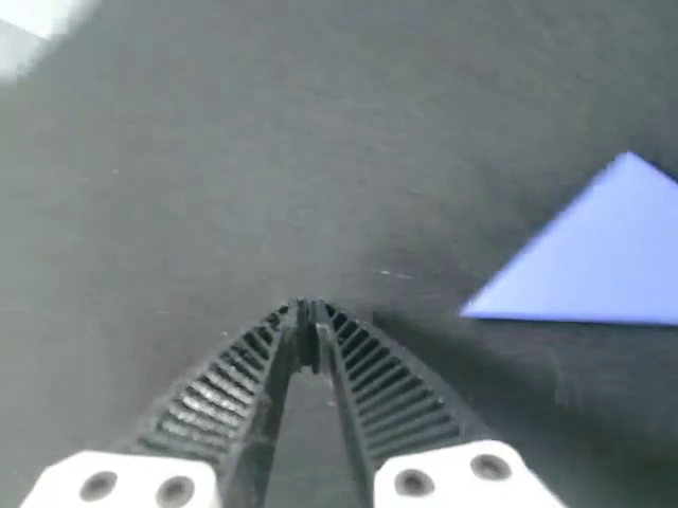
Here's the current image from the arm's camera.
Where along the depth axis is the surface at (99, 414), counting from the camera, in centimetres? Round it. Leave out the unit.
20
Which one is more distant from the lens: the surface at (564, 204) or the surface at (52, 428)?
surface at (52, 428)
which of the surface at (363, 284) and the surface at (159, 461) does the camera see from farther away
surface at (363, 284)
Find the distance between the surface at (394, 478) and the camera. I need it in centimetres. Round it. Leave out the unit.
7
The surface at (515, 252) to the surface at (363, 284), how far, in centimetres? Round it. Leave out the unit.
4
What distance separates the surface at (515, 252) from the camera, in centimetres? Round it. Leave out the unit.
12
